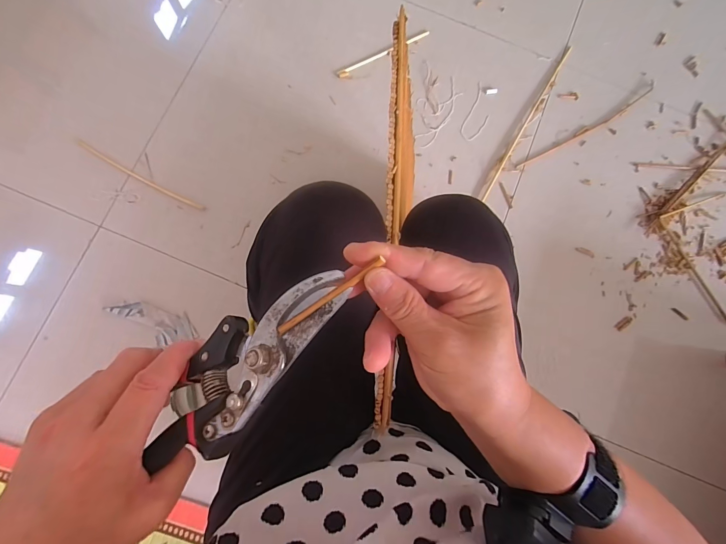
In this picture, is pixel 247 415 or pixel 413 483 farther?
pixel 413 483

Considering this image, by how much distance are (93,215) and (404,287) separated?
0.81 metres

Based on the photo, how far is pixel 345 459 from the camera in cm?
33.3

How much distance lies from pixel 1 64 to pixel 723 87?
241.7 centimetres

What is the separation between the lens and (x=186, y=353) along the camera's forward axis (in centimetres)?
20.6

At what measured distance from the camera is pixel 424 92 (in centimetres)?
80.0

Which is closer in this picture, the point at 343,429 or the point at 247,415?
the point at 247,415

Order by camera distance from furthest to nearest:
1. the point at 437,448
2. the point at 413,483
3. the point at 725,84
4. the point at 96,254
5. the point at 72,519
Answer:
the point at 725,84 → the point at 96,254 → the point at 437,448 → the point at 413,483 → the point at 72,519

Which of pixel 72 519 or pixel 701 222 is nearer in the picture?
pixel 72 519

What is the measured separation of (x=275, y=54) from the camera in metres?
0.80

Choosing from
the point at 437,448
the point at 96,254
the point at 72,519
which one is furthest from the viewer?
the point at 96,254

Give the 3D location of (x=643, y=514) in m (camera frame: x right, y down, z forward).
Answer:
(0.180, 0.156, 0.220)

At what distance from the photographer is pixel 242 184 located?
746mm

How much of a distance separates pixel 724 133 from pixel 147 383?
1173 mm

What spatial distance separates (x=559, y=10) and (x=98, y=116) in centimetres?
217.4

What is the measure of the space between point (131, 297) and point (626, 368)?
45.75 inches

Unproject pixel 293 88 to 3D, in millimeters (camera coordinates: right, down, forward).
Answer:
(-161, -423, 790)

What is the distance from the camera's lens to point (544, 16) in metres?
0.84

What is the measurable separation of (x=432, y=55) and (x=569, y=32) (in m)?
0.34

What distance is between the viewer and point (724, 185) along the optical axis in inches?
30.05

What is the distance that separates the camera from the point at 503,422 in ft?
0.62

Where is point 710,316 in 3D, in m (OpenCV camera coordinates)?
(0.741, 0.096, 0.733)

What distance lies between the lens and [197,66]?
79.2cm
